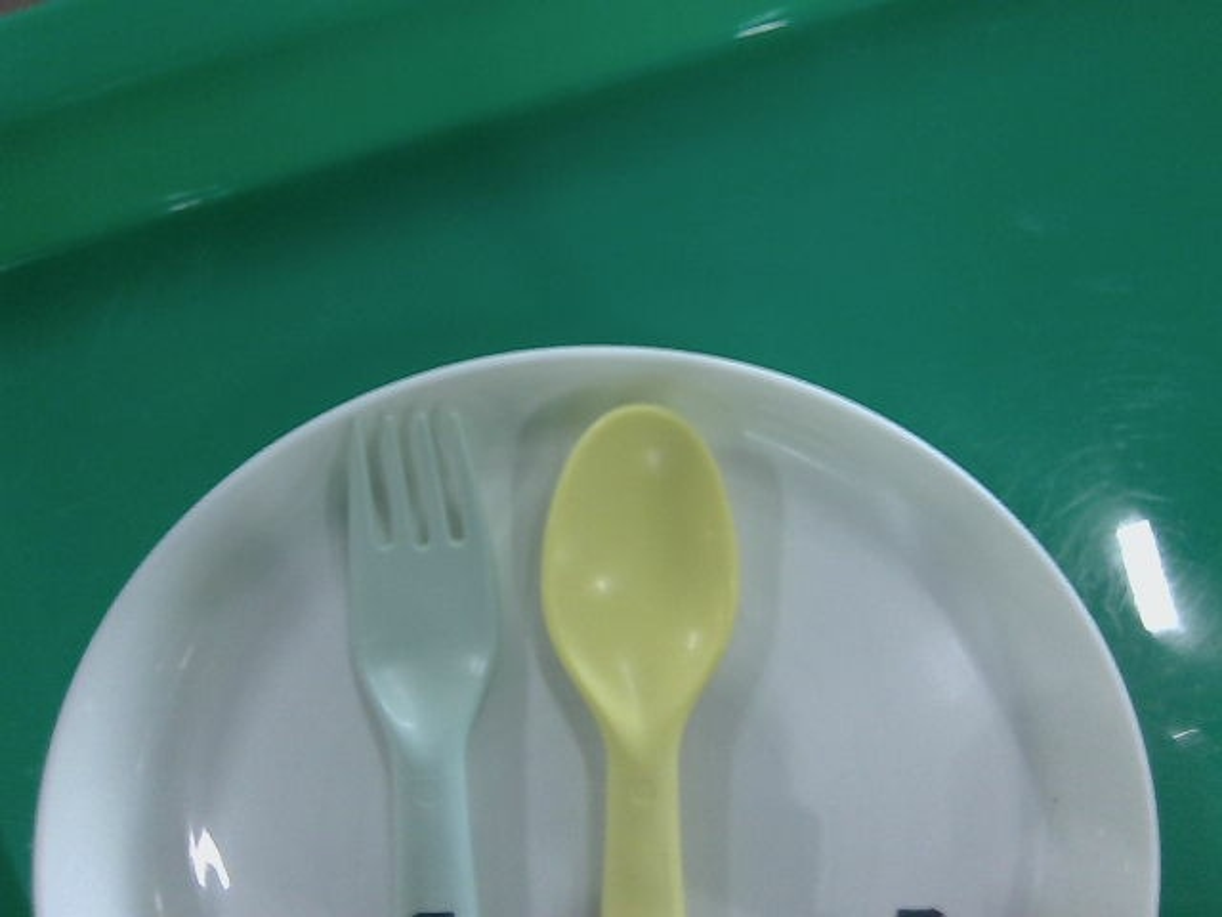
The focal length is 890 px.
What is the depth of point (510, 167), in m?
0.163
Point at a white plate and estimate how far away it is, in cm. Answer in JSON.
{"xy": [900, 667], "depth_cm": 15.9}
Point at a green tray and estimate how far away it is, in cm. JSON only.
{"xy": [862, 230], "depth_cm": 16.4}
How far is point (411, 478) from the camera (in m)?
0.153
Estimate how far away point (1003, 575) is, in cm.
15.4
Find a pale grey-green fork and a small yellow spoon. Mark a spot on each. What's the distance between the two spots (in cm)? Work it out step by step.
Pale grey-green fork: at (426, 610), depth ≈ 15.6 cm
Small yellow spoon: at (642, 572), depth ≈ 15.3 cm
Offset in the image plane ≈ 3.9 cm
Depth offset = 15.6 - 15.3 = 0.3 cm
Distance = sqrt(offset in the image plane^2 + depth offset^2) = sqrt(3.9^2 + 0.3^2) = 3.9 cm
